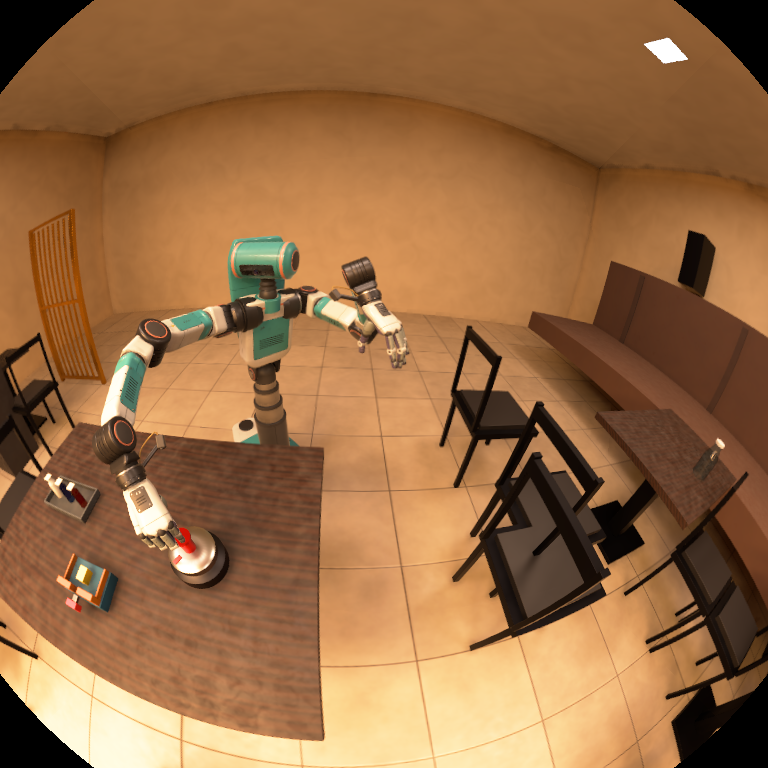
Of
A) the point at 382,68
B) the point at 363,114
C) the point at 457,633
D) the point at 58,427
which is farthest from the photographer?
the point at 363,114

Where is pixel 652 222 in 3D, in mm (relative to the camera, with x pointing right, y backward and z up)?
(4159, -2592, 2501)

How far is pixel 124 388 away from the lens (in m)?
0.40

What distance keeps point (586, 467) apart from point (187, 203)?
5.47 metres

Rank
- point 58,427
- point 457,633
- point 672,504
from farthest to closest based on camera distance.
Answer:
point 58,427, point 457,633, point 672,504

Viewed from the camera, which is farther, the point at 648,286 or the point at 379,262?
the point at 379,262

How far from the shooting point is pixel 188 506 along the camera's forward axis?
603mm

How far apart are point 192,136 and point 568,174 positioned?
6.34 metres

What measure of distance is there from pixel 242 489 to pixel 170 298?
505.6 centimetres

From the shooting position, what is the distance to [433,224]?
13.008 ft

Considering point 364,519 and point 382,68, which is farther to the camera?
point 382,68

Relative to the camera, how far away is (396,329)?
2.237 feet

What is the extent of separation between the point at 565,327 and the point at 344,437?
9.228 ft

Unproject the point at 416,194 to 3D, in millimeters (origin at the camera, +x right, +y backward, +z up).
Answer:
(487, -3691, 2840)

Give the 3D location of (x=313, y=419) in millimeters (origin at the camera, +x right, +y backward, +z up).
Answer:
(-537, -2155, -271)

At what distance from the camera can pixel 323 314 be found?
3.485 ft

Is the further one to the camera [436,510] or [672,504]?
[436,510]

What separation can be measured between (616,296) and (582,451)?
2496 millimetres

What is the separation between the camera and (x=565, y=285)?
4.65 meters

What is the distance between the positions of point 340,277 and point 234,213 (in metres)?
2.03

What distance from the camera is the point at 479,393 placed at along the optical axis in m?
1.77

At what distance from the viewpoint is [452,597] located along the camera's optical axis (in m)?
1.10

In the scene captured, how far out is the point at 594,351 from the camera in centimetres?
236.8
